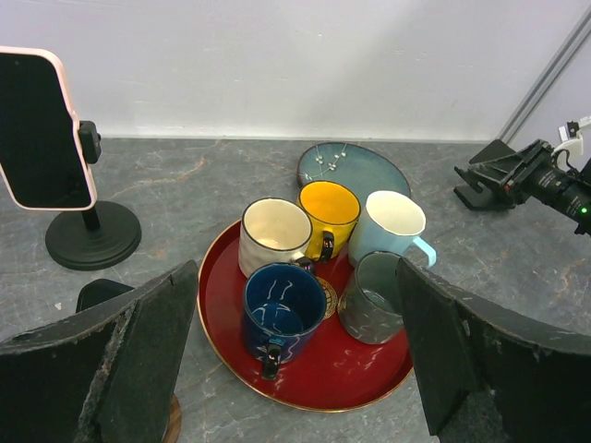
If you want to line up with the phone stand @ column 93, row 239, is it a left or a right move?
left

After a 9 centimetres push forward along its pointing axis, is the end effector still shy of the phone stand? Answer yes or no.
yes

